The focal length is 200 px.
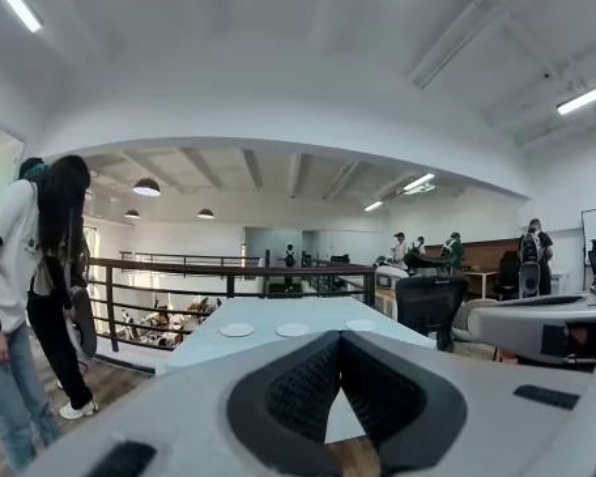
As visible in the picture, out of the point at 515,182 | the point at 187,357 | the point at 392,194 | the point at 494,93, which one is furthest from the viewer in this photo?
the point at 392,194

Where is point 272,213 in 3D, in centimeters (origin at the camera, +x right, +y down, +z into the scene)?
(-80.6, -77.4, 621.5)

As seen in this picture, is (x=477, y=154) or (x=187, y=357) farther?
(x=477, y=154)

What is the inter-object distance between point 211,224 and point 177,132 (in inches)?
186.55

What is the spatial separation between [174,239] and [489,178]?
7.734 metres

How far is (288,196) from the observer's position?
6269 millimetres

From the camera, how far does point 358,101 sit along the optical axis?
1839mm

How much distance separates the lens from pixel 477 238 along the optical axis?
3436mm

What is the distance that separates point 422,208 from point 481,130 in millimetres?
3464

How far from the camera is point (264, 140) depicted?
1.709m

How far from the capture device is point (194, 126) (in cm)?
166.6

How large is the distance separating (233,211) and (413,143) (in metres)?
5.417

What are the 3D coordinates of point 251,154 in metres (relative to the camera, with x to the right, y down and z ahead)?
(-1.294, -2.229, 5.118)

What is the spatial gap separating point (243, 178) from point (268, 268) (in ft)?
16.329

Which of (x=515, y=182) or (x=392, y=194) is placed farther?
(x=392, y=194)

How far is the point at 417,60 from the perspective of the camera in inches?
66.04

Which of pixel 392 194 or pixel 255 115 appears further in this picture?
pixel 392 194

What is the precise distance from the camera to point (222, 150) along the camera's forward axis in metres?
4.845

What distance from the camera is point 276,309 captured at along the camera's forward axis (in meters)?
1.261

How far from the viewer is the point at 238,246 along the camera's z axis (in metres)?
6.109

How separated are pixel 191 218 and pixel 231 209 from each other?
134.0 cm

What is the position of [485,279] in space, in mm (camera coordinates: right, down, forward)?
(3643, 848, 2782)

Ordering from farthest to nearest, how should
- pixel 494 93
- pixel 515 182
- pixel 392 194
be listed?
pixel 392 194, pixel 515 182, pixel 494 93
